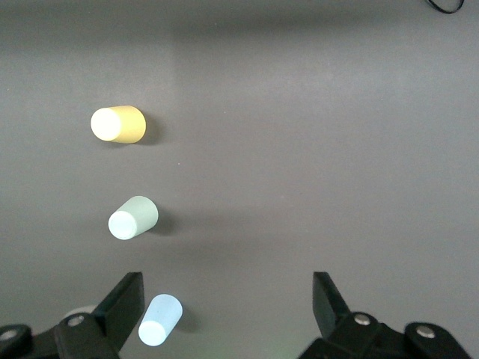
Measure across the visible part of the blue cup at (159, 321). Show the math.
Real size ≈ 10.5 cm
Edge pixels: (148, 344), (172, 296)
Size in pixels = √((172 - 148)² + (344 - 296)²) = 54 px
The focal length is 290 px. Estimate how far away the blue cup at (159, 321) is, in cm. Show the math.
Depth = focal length · real size / size in pixels = 290 · 10.5 / 54 = 56.4 cm
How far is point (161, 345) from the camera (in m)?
0.67
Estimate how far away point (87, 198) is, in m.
0.62
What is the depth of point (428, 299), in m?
0.59
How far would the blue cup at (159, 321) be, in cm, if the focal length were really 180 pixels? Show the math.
Depth = focal length · real size / size in pixels = 180 · 10.5 / 54 = 35.0 cm
